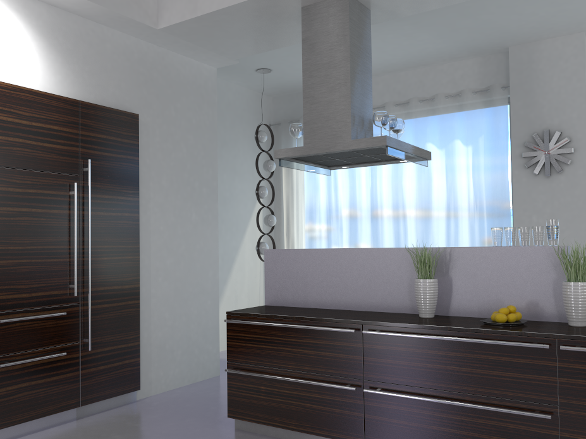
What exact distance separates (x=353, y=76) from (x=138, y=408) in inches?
125

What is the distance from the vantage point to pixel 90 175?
4.43 m

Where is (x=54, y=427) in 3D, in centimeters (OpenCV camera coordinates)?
(-177, 155, 416)

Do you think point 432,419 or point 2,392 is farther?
point 2,392

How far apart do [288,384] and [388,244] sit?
3618 mm

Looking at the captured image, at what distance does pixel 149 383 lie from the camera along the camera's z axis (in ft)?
16.4

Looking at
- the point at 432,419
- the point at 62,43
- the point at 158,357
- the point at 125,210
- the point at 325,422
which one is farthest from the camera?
the point at 158,357

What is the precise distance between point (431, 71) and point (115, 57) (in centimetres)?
386

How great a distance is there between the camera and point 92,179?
14.8ft

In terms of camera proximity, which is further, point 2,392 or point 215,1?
point 215,1

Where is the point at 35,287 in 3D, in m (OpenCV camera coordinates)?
(-1.87, 0.49, 4.06)

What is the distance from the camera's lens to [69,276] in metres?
4.30

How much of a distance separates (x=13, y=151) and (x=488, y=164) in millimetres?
4874

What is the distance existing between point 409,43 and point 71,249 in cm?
408

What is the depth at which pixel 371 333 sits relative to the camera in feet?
11.1

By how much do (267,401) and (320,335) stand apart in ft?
2.14

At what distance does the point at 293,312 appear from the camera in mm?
3915

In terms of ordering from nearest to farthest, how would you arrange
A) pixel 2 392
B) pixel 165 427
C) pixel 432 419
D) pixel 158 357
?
pixel 432 419 → pixel 2 392 → pixel 165 427 → pixel 158 357

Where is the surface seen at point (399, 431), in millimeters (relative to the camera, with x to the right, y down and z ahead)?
(628, 1256, 3299)

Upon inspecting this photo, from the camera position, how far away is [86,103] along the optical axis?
448cm

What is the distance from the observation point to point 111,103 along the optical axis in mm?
4768

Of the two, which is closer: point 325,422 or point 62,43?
point 325,422

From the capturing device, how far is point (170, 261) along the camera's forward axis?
5.26m
